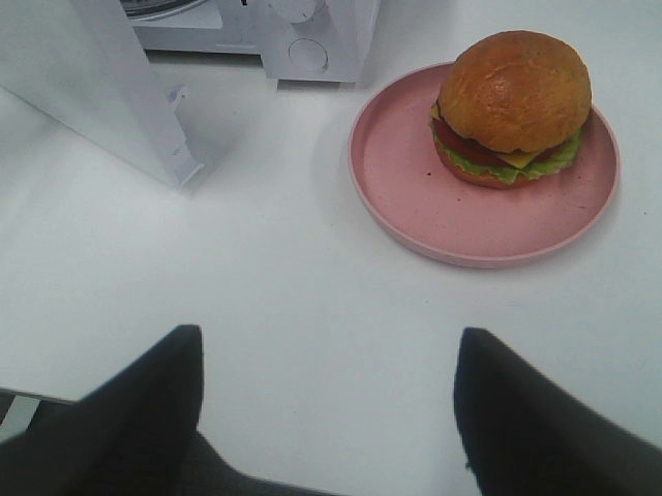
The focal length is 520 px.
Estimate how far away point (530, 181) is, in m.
0.37
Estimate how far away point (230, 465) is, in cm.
32.5
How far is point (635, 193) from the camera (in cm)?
38.2
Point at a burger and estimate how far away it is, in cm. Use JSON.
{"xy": [511, 109], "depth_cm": 33.4}
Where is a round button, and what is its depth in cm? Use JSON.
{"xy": [308, 56], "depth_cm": 45.6}
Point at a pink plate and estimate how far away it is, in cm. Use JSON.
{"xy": [453, 221], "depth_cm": 38.3}
